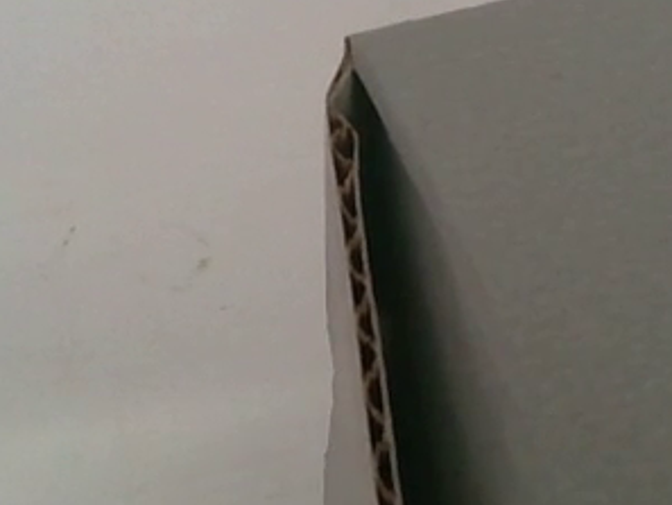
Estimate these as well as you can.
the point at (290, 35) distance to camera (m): 0.296
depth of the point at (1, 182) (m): 0.265
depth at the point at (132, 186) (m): 0.270
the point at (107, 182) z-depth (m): 0.269
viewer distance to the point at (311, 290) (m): 0.265
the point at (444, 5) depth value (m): 0.309
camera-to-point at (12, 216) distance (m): 0.262
